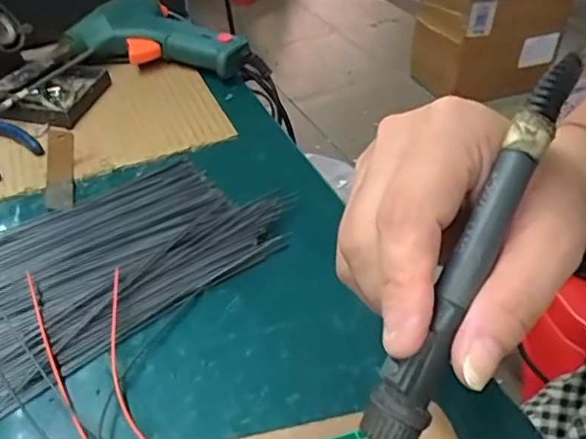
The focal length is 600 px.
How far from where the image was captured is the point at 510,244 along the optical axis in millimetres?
199

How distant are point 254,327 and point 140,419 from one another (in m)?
0.072

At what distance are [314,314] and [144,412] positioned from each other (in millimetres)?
97

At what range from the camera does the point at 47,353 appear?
292 mm

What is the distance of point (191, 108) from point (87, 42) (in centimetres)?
13.5

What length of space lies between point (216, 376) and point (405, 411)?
0.400 ft

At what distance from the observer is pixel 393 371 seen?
7.48 inches

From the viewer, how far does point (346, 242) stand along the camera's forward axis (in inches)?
8.23

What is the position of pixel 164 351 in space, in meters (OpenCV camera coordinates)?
(-0.065, 0.066, 0.298)

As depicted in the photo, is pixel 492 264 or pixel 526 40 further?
pixel 526 40

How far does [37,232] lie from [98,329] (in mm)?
90

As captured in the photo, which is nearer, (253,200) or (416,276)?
(416,276)

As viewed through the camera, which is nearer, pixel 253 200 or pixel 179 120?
pixel 253 200

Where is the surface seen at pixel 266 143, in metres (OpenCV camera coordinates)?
(-0.019, -0.054, 0.418)

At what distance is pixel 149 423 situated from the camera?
0.267 m

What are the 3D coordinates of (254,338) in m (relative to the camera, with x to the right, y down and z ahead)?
(-0.019, 0.060, 0.301)

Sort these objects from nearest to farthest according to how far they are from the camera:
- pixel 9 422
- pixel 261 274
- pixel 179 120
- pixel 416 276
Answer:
pixel 416 276 < pixel 9 422 < pixel 261 274 < pixel 179 120

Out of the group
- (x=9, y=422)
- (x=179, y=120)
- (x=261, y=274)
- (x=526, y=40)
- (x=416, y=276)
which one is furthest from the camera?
(x=526, y=40)

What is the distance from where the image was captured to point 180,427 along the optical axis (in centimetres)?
26.5

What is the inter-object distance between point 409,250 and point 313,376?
12.0 centimetres

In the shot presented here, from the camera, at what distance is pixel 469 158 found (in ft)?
0.646

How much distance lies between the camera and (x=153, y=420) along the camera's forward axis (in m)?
0.268

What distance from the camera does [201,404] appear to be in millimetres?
273
